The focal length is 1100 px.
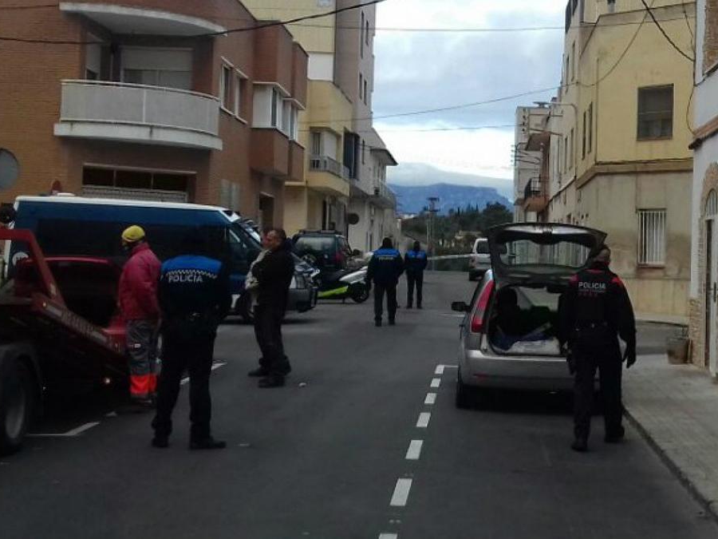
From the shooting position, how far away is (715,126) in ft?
49.0

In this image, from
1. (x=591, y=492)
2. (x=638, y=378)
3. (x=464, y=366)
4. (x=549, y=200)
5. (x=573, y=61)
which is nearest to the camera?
(x=591, y=492)

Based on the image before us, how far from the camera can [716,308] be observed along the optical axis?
48.3ft

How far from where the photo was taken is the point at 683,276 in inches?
1093

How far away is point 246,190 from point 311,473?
26.7 metres

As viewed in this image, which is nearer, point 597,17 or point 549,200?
point 597,17

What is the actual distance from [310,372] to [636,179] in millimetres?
16881

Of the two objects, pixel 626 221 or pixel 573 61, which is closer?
pixel 626 221

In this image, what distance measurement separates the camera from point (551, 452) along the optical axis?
9838 mm

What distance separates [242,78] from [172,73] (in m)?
3.76

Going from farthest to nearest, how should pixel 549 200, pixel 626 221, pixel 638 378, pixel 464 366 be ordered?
pixel 549 200 → pixel 626 221 → pixel 638 378 → pixel 464 366

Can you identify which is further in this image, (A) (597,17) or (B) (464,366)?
(A) (597,17)

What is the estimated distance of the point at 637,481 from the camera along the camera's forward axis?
8.76m

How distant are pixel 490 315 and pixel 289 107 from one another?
2760cm

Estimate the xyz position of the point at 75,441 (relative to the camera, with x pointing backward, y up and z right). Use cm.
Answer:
(-973, -152, -251)

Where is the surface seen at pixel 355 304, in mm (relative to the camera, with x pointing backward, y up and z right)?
(-28611, -914, -93)

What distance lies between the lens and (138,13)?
28390mm

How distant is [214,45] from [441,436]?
22438 mm

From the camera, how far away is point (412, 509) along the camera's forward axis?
24.6 ft

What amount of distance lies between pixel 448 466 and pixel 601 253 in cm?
269

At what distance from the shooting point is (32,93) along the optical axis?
28.1 metres

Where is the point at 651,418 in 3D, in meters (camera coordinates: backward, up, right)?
(-11.41, -1.54, 3.04)

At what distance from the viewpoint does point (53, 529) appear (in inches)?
269
